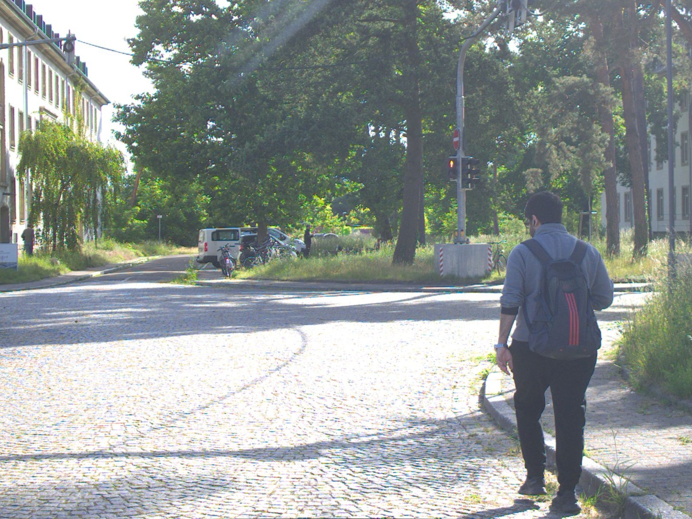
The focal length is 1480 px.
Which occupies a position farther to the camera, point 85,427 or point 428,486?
point 85,427

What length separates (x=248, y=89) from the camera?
57.7m

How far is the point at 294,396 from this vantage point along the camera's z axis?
13764 mm

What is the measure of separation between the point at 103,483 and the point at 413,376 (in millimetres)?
7195

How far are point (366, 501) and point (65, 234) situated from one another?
213 feet

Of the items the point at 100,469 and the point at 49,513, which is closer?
the point at 49,513

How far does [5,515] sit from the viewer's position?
8025 millimetres

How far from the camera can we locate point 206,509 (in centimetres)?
830

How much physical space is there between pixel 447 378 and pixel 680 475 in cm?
721

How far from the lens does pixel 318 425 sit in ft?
38.8

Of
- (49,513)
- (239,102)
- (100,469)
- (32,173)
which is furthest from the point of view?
(32,173)

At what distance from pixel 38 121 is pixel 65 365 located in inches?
2348

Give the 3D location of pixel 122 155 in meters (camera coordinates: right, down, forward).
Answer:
(-10.73, -4.95, 70.89)

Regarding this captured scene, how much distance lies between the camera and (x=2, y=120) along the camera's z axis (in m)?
64.3

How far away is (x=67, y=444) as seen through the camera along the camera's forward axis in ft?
35.2

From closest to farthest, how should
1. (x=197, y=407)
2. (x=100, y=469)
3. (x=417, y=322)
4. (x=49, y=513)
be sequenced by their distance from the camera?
1. (x=49, y=513)
2. (x=100, y=469)
3. (x=197, y=407)
4. (x=417, y=322)

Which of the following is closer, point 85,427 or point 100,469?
point 100,469

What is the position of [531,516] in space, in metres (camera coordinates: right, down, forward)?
(1.03, 1.42, 8.29)

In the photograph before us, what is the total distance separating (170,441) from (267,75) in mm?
47766

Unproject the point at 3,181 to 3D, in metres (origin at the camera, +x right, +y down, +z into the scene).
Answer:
(-14.94, -3.36, 64.34)

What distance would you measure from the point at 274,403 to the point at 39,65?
64867mm

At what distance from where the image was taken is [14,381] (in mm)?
15740

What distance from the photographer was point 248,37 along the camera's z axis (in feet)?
196
